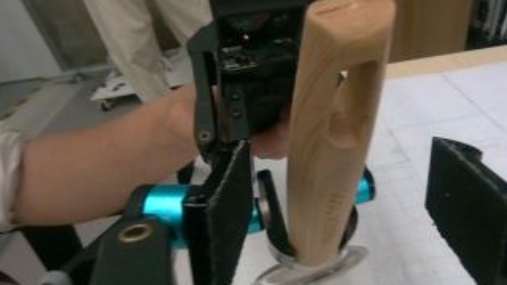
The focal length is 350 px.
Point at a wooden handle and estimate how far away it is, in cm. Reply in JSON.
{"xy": [348, 21], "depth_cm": 6.7}
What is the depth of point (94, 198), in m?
0.36
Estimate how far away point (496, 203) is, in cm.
7.2
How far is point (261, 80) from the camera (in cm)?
18.8
